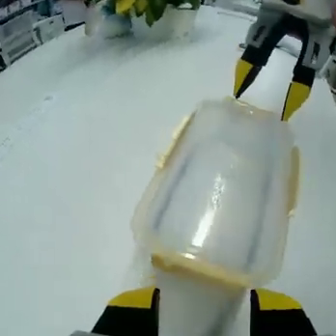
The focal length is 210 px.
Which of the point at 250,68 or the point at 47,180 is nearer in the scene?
the point at 250,68

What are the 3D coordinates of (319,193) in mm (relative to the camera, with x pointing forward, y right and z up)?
(224, 209, -30)

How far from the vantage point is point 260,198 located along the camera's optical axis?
220mm

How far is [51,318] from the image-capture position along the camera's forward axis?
14.0cm

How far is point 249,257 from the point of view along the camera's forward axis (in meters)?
0.18

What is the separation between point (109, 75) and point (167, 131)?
0.23 metres

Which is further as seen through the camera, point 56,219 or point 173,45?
point 173,45

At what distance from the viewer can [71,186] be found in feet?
0.77

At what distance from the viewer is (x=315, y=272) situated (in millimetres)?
160

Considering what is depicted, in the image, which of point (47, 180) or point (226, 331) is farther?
point (47, 180)

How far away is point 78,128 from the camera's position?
0.972 ft

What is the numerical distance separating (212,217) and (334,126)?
0.36 m

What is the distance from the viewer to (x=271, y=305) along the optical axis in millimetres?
68

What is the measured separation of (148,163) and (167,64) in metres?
0.29

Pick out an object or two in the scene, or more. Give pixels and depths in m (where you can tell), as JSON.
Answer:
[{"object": "yellow latch", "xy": [189, 266]}, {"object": "clear plastic food container", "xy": [218, 192]}, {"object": "round white table", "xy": [45, 207], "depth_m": 0.216}]

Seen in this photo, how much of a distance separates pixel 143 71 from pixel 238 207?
34.0cm

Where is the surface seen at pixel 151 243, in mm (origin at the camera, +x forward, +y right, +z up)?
(191, -18, -73)

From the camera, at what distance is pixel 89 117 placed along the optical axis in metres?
0.31
